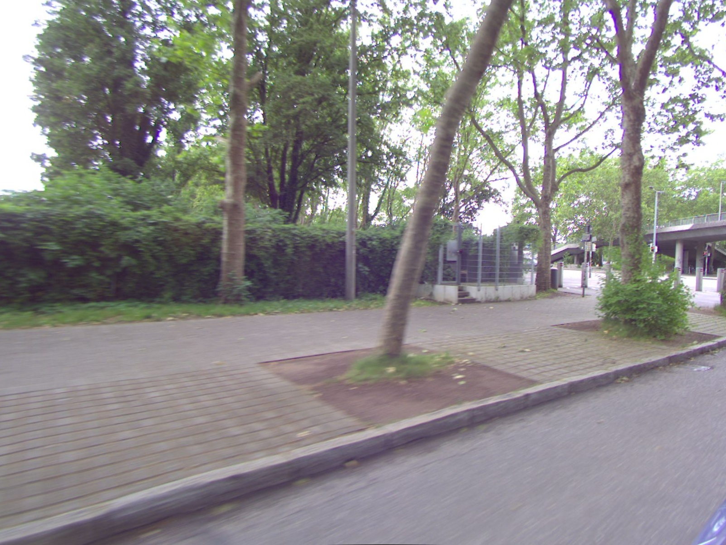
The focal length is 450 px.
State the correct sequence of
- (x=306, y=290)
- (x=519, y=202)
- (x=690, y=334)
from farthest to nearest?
(x=519, y=202) > (x=306, y=290) > (x=690, y=334)

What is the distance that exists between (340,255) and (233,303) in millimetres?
4263

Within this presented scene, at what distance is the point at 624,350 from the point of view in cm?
773

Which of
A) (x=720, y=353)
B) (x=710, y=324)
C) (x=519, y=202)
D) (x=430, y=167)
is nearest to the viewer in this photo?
(x=430, y=167)

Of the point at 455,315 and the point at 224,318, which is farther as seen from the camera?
the point at 455,315

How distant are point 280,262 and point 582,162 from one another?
1862cm

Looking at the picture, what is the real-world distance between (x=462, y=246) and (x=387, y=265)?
106 inches

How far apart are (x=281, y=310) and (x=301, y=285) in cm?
260

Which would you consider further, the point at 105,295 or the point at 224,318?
the point at 105,295

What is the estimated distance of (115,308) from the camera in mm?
10031

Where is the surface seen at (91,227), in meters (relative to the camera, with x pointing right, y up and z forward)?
(-6.27, 1.00, 10.76)

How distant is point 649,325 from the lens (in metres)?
9.44

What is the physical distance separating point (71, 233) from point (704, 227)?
6201 centimetres

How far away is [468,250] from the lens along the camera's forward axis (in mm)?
15383

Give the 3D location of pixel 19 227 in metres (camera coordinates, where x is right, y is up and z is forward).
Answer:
(-7.33, 0.93, 10.03)

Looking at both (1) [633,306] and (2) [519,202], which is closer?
(1) [633,306]

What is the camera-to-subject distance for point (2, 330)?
26.0ft

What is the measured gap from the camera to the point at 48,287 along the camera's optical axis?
34.8 feet

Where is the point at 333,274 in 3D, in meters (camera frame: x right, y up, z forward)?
(-0.94, -0.08, 14.58)

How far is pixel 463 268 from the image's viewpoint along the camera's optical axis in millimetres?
17094

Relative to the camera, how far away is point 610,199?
2320 inches

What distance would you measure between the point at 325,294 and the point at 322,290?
0.16m

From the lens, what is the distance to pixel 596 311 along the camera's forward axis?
1310 cm
